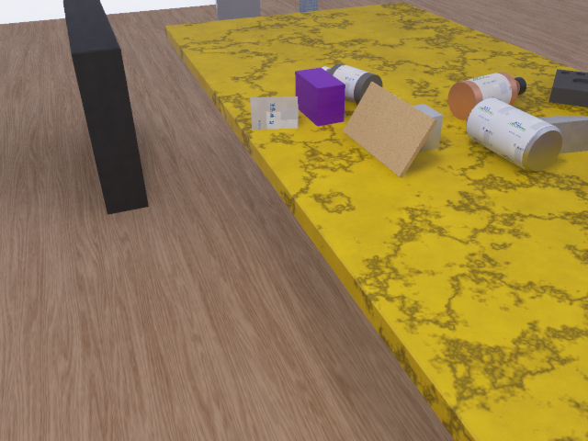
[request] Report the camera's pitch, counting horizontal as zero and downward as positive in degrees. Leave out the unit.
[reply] 33
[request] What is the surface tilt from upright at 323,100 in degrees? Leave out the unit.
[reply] 0
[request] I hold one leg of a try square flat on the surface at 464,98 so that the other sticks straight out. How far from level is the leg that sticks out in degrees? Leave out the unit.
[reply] 0
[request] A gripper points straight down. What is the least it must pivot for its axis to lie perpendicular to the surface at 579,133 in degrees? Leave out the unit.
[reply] 90
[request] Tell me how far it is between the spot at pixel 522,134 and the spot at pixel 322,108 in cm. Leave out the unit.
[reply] 30.0
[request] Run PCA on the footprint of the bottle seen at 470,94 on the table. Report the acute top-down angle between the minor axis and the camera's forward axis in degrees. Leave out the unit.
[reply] 31
